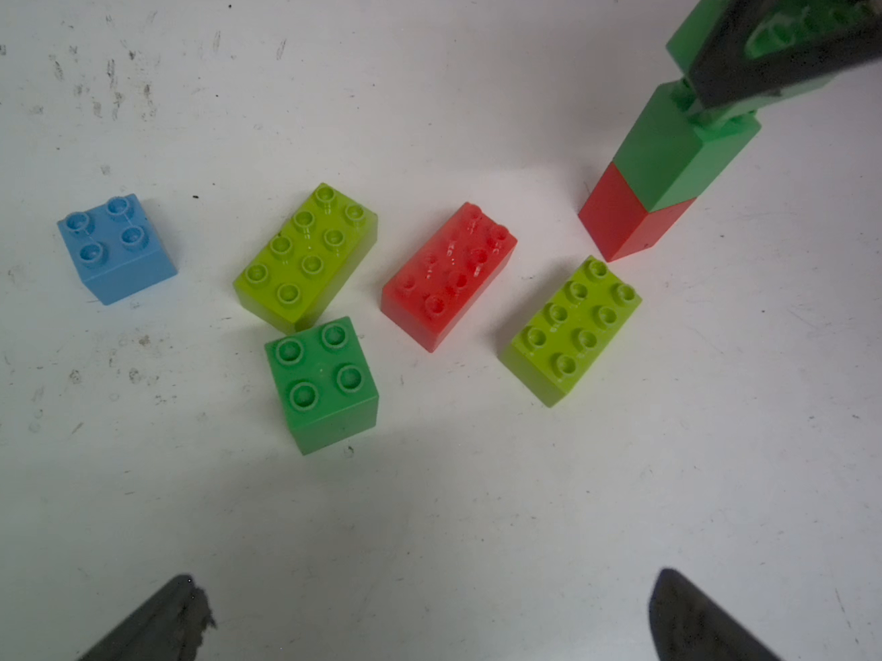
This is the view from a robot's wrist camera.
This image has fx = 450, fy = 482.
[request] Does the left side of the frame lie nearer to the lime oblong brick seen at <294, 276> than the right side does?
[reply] yes
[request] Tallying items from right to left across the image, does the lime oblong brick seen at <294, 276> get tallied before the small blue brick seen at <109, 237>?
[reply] yes
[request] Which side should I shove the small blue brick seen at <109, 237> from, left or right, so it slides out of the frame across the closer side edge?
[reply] right
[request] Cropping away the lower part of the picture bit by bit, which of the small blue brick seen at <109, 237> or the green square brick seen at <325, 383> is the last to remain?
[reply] the small blue brick
